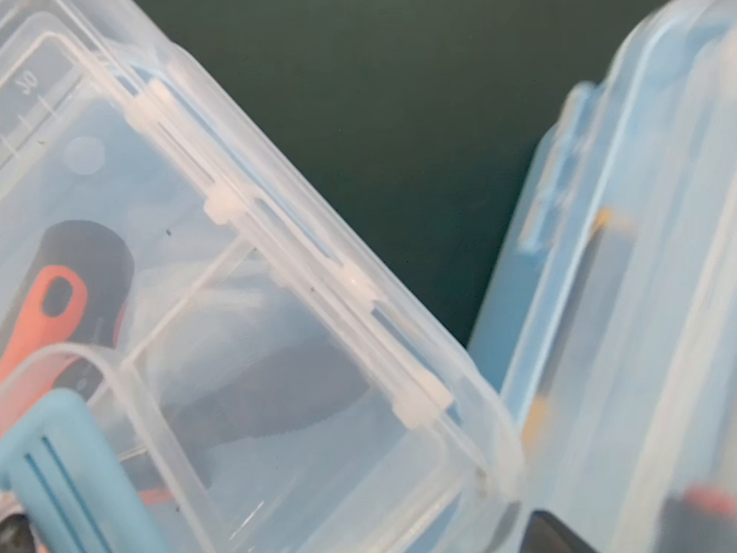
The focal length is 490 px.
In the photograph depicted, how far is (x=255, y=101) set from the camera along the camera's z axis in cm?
21.1

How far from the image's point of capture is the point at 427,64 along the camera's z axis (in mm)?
222

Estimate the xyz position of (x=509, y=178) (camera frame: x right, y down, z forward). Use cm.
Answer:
(5.7, -3.9, 22.3)

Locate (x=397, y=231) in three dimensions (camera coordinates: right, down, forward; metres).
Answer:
(0.011, -0.018, 0.215)

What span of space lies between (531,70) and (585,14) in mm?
32

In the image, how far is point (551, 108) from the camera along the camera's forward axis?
0.744ft

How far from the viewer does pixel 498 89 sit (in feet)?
0.737

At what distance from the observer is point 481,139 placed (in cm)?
22.2

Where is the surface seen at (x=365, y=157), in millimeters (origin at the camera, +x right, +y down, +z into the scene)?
(-3, -48, 216)

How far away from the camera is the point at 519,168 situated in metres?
0.223

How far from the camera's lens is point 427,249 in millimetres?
216

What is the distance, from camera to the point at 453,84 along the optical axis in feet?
0.730

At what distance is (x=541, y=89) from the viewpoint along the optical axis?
22.7 cm
